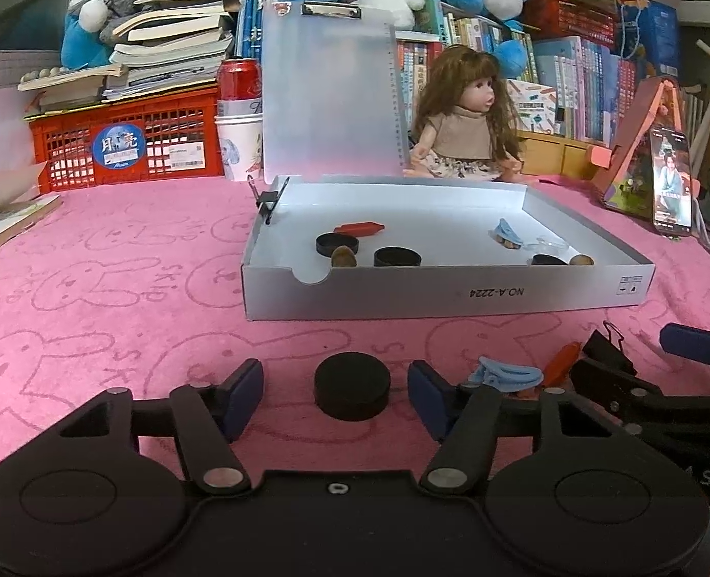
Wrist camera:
Say the depth of the pink cloth seen at <110, 311>. [centimeters] -> 21 centimeters.
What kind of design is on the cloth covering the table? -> It has line drawings that look like rabbits, along with some lettering.
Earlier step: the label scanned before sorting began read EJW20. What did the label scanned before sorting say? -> EJW20
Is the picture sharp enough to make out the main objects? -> Yes, fairly clear, though a bit soft
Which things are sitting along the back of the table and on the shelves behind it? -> A doll, books, a red can, paper cups, a clipboard, plush toys and red baskets
Now find how far point <449, 166> is from the pink cloth seen at <110, 311>. [centimeters] -> 52 centimeters.
Which one is closer up, point <463, 572> or point <314, 357>? -> Point <463, 572>.
